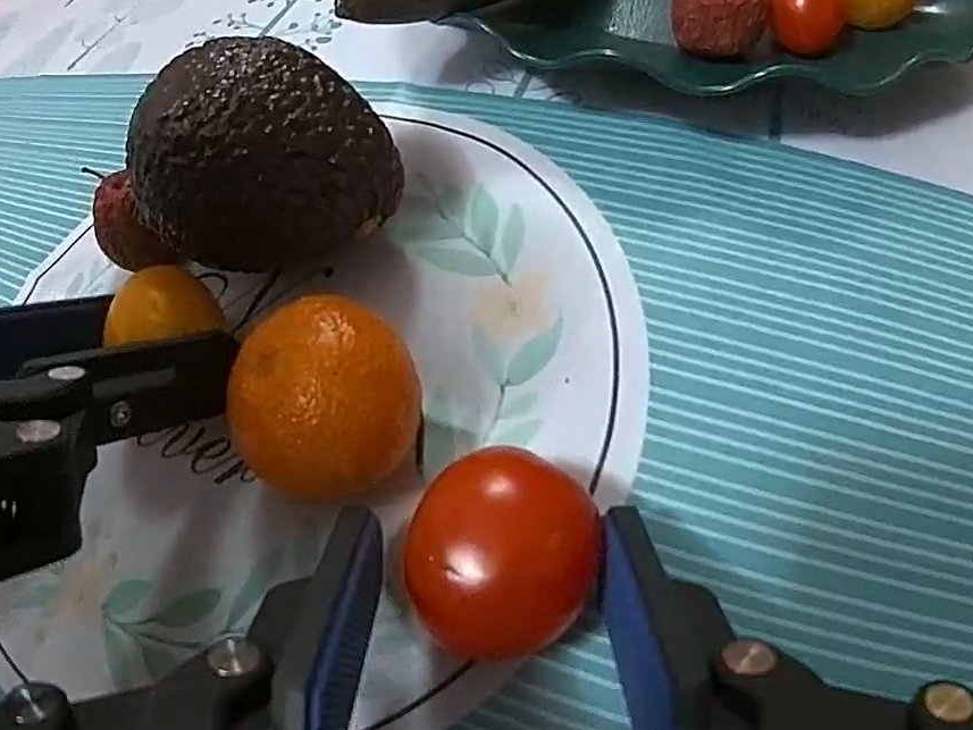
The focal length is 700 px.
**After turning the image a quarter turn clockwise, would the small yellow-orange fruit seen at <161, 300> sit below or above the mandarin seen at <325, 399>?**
Above

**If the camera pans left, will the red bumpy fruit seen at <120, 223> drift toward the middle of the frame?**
Yes

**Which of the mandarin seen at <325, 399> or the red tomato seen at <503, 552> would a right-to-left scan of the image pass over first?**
The red tomato

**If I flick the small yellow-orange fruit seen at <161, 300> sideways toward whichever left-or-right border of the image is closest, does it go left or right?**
Left

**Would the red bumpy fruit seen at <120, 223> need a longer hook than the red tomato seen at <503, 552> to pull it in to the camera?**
Yes

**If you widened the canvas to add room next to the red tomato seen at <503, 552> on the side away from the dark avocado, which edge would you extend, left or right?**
Right

